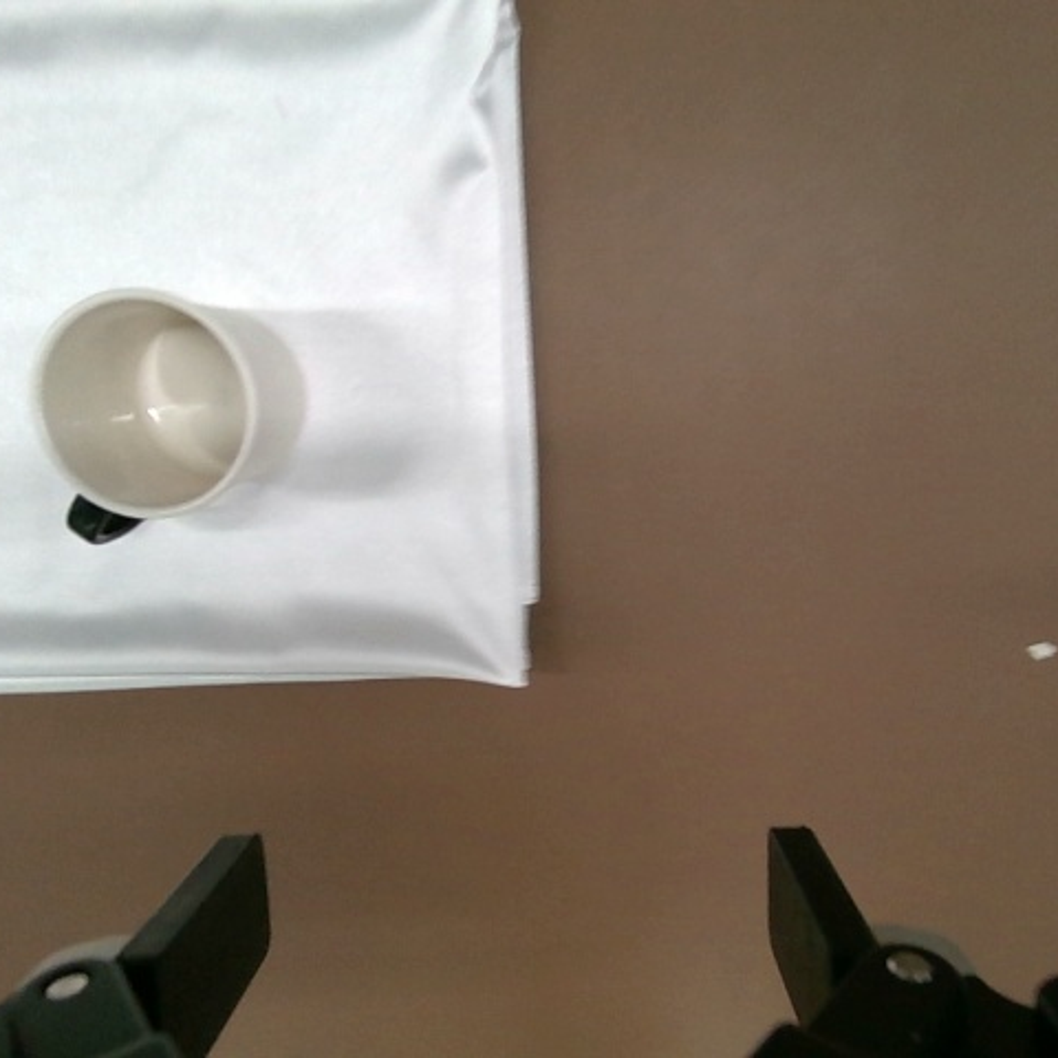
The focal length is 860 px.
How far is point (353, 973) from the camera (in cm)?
50.5
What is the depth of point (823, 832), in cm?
48.3
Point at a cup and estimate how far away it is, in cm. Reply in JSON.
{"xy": [166, 395], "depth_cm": 43.3}
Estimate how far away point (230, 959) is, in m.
0.13
